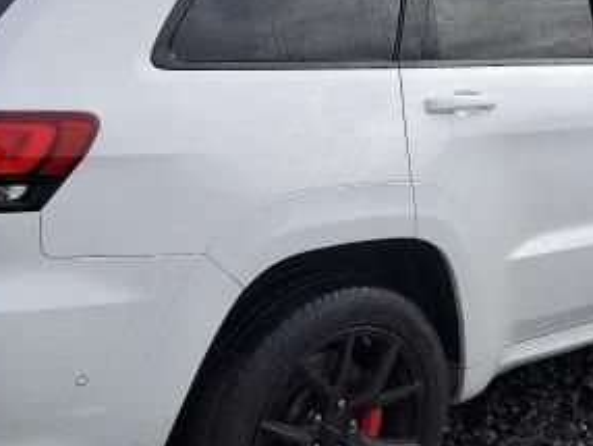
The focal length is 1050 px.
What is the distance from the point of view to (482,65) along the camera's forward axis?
9.15ft

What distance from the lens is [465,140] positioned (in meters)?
2.67

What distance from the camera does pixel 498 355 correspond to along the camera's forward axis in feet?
9.61

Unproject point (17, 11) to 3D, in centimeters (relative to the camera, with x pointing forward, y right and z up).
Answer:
(224, -59, 45)

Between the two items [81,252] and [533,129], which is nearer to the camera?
[81,252]

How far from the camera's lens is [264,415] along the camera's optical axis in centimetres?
245

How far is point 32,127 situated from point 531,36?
4.95ft

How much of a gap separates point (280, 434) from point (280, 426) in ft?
0.06

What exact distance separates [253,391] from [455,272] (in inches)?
25.5

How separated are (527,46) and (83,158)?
1401 millimetres

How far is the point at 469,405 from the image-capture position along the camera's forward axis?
3.64 meters

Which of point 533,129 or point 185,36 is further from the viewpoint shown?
point 533,129

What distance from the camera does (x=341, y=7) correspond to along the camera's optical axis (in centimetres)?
259

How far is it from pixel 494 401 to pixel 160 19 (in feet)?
6.57

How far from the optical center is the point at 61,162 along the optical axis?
2.12m

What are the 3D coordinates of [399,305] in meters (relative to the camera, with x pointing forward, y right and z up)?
(2.60, 0.26, -0.21)

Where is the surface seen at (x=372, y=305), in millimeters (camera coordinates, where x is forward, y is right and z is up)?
(2541, 185, -201)

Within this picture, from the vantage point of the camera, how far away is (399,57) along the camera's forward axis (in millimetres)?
2645

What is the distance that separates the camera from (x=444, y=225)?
8.64 feet

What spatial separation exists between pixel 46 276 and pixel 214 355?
0.46 meters
